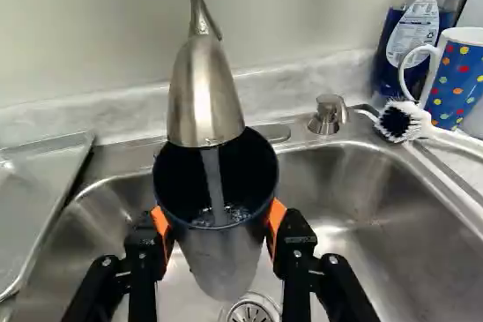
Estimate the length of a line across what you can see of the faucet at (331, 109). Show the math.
Physical span ≈ 7.2 cm
Endpoints: (324, 134), (336, 95)
Apparent span = √((336 − 324)² + (134 − 95)²) = 41 px
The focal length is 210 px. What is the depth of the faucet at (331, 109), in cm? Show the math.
Depth = focal length × physical span ÷ apparent span = 210 × 7.2 ÷ 41 = 36.9 cm
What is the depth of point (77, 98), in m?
0.416
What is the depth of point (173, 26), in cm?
36.4
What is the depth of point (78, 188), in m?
0.364
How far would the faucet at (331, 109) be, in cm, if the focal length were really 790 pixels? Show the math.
Depth = focal length × physical span ÷ apparent span = 790 × 7.2 ÷ 41 = 138.7 cm
